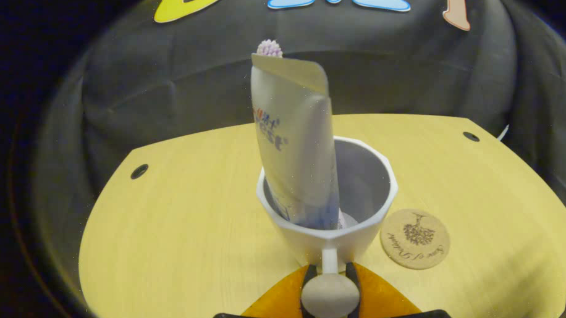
**What's the depth to the point at (430,175)?**
Somewhere near 9.7 in.

**Measure the point at (196,173) to the point at (377,157), straight line.**
Somewhere around 12.1 in.

**Let me know whether the point at (490,212) is farther from the camera than 4.3 in.**
yes

**As seen in the photo, which lies farther from the camera: the point at (196,173) or the point at (380,47)?**
The farther one is the point at (380,47).

**Camera distance of the point at (177,188)?**
It's about 12.2 in away.

**From the camera, how far is the point at (377,157)?**
The depth is 4.9 in.

**I'd like the distance from the camera to the point at (390,39).**
The depth is 15.6 in.

**Tell me the distance between the point at (177,188) and the point at (490,212).**
It comes to 20.3 in.

